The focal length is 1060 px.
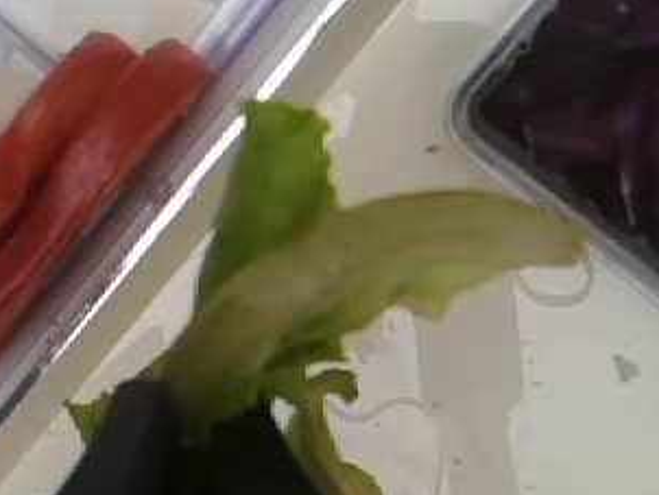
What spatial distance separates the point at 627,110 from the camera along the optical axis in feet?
0.737

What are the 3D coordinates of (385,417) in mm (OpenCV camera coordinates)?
(13, 41, 267)

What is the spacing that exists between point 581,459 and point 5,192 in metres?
0.148

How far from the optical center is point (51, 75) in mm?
200

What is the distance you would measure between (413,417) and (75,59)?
0.122 meters

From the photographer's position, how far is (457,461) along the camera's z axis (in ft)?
0.876

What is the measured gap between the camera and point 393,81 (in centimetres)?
25.1

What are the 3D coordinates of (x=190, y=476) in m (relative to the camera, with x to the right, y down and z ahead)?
(-0.013, 0.021, 0.099)

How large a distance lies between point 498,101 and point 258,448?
0.135 m

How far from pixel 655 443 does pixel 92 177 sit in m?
0.146

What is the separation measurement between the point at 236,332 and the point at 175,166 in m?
0.129

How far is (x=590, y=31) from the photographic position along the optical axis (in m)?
0.226

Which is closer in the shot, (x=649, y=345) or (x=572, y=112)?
(x=572, y=112)

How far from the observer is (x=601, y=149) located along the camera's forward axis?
0.223 metres

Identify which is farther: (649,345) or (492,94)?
(649,345)

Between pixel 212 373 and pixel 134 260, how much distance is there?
0.440ft

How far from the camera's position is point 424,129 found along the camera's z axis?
25.3 centimetres

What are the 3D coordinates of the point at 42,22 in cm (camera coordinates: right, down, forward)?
(-7.1, -5.6, 25.7)

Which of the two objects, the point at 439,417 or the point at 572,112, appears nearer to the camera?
the point at 572,112

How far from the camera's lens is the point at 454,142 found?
25.3cm

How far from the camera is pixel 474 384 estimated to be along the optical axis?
10.36 inches
